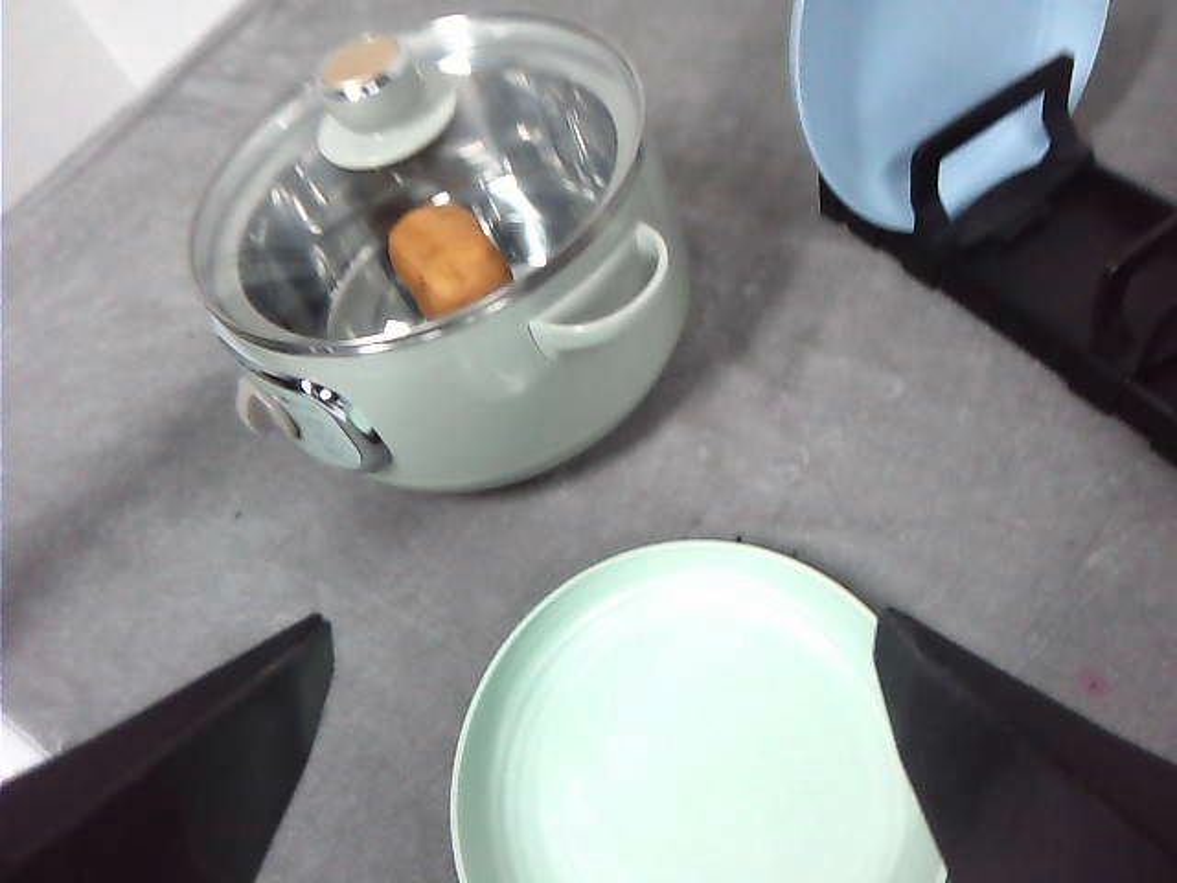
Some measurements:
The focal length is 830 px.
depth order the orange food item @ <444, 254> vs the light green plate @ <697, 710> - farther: orange food item
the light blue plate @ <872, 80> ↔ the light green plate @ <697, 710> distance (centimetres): 33.4
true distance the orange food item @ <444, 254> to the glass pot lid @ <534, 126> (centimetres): 9.9
